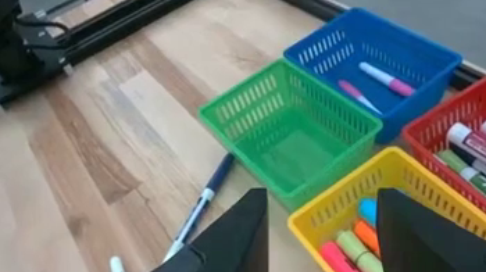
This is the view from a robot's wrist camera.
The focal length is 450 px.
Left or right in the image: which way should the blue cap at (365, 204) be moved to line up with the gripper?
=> left
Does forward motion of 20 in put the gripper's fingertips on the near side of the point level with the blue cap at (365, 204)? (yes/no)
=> No.
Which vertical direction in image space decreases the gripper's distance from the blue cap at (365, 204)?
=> down
